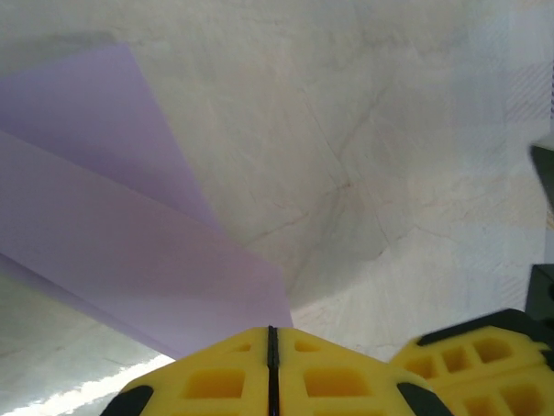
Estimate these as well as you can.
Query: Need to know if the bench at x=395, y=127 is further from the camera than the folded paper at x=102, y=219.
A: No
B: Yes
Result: B
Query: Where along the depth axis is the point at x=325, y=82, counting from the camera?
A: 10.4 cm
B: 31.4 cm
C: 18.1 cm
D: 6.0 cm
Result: C
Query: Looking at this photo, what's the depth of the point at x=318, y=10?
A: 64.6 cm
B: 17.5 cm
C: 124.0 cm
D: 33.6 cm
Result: B
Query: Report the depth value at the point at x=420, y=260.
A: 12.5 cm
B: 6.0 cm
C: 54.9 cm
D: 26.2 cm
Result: D
